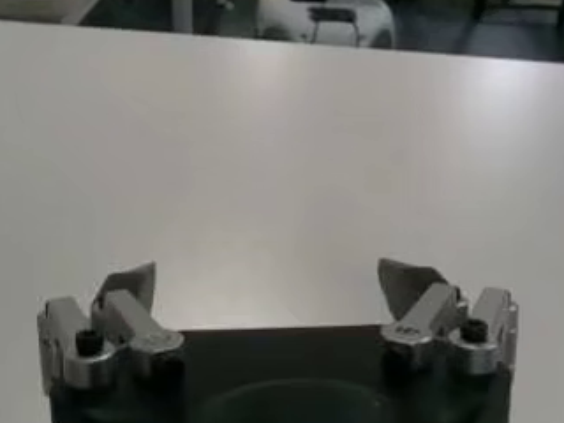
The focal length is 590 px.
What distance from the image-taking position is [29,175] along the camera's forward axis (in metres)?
0.397

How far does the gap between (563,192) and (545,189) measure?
0.039 feet

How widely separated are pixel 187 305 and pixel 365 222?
130 mm

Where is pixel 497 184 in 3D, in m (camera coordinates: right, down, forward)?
(0.155, -0.020, 0.419)

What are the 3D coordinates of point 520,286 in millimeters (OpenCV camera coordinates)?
(138, 43, 338)

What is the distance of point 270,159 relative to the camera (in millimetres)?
428

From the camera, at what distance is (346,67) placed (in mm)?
561

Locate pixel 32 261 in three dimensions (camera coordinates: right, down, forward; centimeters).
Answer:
(-14.2, 2.8, 33.4)

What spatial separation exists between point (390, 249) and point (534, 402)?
0.118 m

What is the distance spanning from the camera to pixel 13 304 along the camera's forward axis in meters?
0.308

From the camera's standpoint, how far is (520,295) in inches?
13.12

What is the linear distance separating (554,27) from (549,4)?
33.7 cm

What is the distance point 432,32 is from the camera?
2945 mm

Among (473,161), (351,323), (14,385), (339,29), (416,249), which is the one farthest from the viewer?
(339,29)

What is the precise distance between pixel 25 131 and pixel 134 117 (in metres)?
0.082

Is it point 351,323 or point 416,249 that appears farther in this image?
point 416,249

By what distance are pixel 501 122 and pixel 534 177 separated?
8.2 cm

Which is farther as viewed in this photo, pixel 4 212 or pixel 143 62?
pixel 143 62

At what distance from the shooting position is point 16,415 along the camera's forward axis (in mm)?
259

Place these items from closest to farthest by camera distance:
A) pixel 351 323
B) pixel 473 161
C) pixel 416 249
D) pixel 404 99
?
pixel 351 323, pixel 416 249, pixel 473 161, pixel 404 99

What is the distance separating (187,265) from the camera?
1.109 ft

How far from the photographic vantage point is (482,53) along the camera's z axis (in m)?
2.742

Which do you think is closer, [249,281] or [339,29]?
[249,281]
